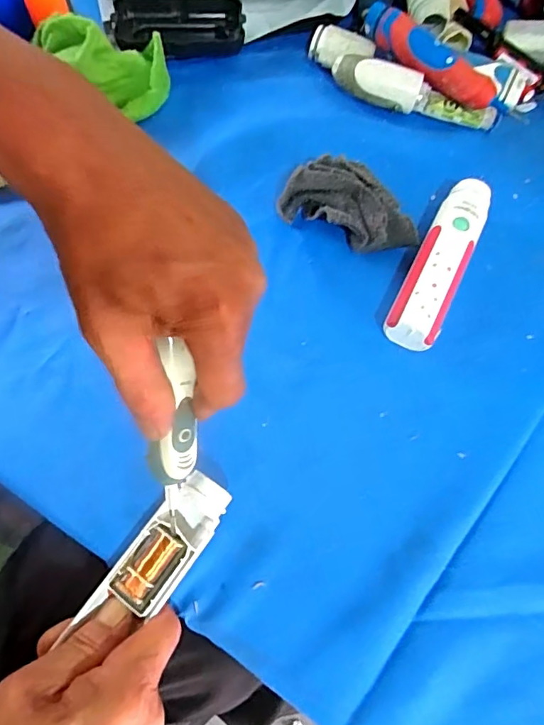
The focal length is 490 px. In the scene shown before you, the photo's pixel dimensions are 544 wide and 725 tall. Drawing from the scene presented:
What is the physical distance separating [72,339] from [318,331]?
6.80 inches

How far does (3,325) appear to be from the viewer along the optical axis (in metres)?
0.34

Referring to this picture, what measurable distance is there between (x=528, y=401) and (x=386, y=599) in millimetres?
168

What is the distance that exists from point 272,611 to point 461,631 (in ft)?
0.37

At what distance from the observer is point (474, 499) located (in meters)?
0.32

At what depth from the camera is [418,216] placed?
0.41 m

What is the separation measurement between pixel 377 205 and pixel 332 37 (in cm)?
18.3

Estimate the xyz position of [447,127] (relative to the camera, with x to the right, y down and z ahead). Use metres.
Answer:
(0.153, -0.205, 0.431)

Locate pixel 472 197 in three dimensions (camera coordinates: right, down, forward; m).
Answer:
(0.151, -0.124, 0.371)

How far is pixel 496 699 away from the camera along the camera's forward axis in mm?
279

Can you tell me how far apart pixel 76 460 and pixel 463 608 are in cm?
25.3

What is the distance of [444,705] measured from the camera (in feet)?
0.91

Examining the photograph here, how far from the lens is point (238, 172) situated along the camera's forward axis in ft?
1.32

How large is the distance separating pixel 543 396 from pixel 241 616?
250 millimetres

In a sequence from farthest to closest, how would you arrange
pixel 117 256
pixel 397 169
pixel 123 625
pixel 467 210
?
pixel 397 169
pixel 467 210
pixel 123 625
pixel 117 256

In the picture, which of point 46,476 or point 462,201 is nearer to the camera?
point 46,476

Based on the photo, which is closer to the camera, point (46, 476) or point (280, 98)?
point (46, 476)

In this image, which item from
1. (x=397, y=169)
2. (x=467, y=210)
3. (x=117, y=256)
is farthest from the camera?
(x=397, y=169)

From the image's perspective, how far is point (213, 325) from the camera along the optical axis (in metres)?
0.20

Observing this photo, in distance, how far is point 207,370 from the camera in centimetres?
21.4

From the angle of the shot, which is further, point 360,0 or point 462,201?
point 360,0

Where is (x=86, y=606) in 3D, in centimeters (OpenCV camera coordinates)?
(-10.3, 13.6, 27.5)

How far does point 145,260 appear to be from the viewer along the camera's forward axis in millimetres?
188
